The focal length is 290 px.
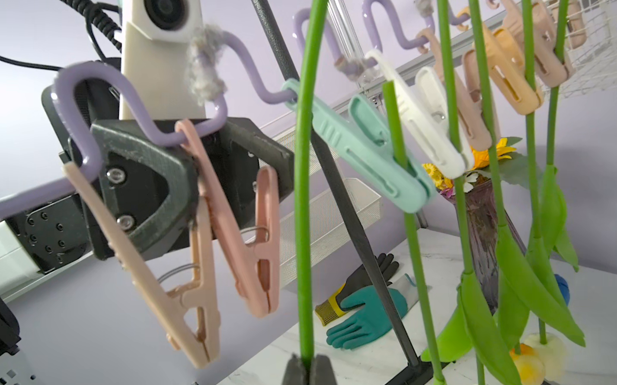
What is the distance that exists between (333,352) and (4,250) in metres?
0.514

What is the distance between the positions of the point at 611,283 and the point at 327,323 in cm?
48.6

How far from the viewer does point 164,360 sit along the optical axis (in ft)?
2.182

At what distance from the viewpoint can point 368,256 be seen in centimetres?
38.1

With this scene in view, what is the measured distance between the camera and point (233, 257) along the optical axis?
0.116 meters

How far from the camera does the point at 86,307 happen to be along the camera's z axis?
60.8cm

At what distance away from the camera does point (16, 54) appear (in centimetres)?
55.1

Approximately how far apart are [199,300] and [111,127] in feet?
0.277

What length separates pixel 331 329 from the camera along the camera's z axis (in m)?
0.606

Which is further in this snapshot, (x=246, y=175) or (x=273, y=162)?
(x=246, y=175)

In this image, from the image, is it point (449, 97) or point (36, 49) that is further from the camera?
point (36, 49)

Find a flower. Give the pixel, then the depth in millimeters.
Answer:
(305, 180), 88 millimeters

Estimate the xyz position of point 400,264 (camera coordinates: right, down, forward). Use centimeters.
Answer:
(22.7, 16.8, 71.6)

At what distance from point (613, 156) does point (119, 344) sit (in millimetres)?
948

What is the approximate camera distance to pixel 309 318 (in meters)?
0.089

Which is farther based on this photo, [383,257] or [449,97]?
[383,257]

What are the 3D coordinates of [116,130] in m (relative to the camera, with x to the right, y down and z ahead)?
(-0.083, -0.025, 0.127)

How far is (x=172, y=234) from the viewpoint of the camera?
0.382 ft
